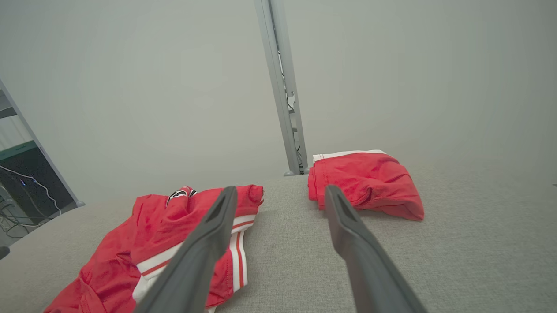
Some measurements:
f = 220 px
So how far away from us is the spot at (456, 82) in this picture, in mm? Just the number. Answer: 600
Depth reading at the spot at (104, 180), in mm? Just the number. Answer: 868
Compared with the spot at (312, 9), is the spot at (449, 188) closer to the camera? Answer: yes
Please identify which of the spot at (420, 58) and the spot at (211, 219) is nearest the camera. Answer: spot at (211, 219)
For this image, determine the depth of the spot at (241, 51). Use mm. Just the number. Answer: 642
